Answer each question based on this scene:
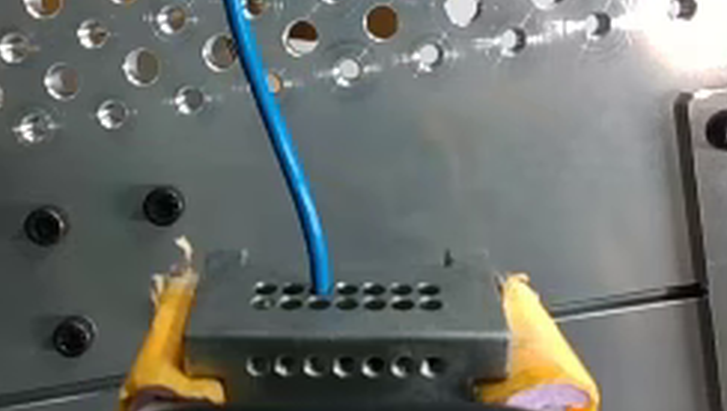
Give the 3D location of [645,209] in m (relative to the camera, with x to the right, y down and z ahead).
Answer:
(0.070, 0.001, 0.227)

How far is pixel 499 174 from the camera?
0.23 m

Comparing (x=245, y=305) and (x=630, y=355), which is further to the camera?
(x=630, y=355)

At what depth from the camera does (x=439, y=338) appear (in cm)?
10.8

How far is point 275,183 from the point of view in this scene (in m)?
0.23

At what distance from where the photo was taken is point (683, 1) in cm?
21.6

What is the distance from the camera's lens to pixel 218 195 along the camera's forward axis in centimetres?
22.6

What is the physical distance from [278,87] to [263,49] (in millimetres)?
10

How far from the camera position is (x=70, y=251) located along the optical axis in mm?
229

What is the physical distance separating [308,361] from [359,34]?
125mm

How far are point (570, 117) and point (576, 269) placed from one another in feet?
0.13

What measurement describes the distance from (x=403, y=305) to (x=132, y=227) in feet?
0.43

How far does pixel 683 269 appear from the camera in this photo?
231 mm

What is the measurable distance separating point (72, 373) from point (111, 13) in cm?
9.5

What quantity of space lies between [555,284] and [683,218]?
0.116 ft

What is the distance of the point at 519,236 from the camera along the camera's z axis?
0.23 m

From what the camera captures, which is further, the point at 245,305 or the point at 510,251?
the point at 510,251

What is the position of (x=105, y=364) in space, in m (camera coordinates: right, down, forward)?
(-0.068, 0.042, 0.235)

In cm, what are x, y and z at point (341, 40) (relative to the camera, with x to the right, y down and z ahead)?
(-0.5, -4.0, 21.8)

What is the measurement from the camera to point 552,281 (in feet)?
0.76
